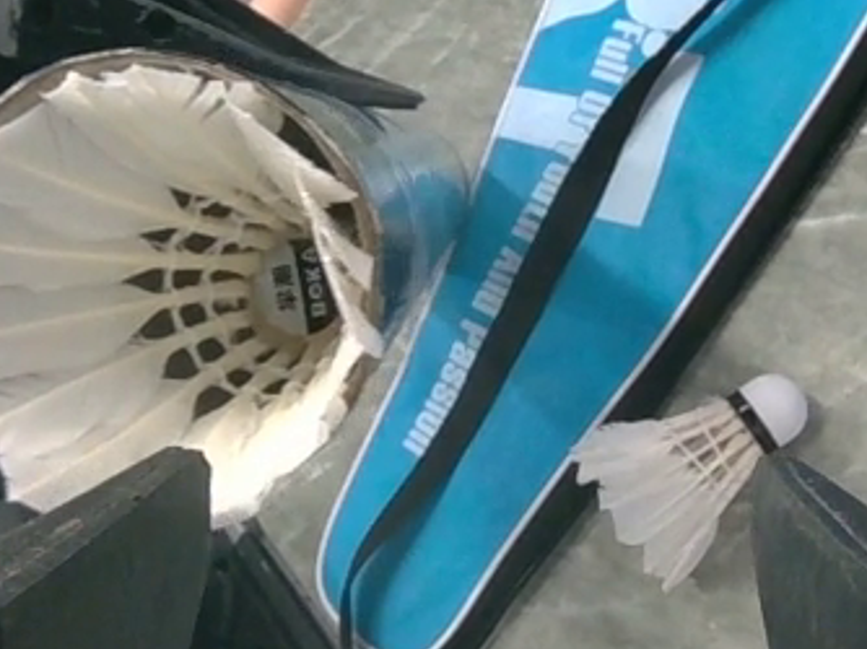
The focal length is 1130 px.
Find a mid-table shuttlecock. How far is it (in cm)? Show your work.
Location: (663, 465)
Endpoints: (616, 526), (769, 374)
Size in pixels = sqrt((769 - 616)^2 + (526 - 374)^2) = 216 px
Actual size: about 8.2 cm
Depth = focal length * actual size / size in pixels = 1130 * 8.2 / 216 = 42.9 cm
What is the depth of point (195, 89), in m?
0.156
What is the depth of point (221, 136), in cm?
16.1
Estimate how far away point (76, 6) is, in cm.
27.0
